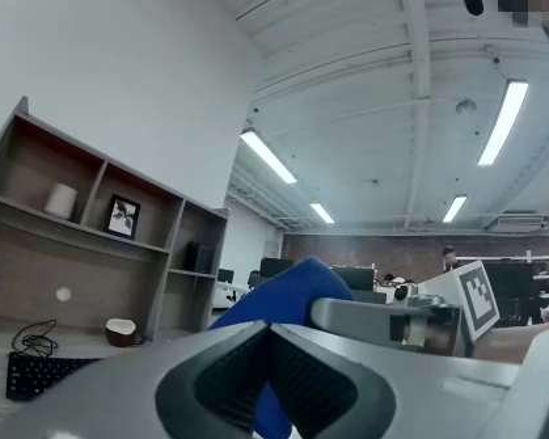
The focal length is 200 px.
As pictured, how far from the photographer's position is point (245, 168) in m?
3.62

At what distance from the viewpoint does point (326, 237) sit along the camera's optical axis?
573.4cm

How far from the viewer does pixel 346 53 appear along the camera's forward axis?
1.44m

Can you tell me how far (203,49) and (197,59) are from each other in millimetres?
125

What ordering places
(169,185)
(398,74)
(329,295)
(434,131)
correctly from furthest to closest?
(434,131) > (398,74) > (169,185) > (329,295)

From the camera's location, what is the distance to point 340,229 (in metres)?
5.40

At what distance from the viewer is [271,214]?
5.20 meters

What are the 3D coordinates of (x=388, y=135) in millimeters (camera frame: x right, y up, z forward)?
(1507, 1116, 2329)

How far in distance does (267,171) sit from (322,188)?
1.17 metres

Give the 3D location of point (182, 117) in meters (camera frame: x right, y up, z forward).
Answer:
(-0.459, 0.524, 0.886)

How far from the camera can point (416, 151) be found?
2321 mm

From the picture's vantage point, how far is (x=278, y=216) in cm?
528.1

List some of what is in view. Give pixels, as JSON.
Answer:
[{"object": "white beamed ceiling", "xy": [333, 0]}]

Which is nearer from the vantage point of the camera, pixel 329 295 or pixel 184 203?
pixel 329 295

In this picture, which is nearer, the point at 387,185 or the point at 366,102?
the point at 366,102

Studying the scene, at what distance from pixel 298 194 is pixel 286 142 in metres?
1.64

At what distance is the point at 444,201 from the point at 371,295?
3.03 metres

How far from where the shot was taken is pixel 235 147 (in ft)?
4.02
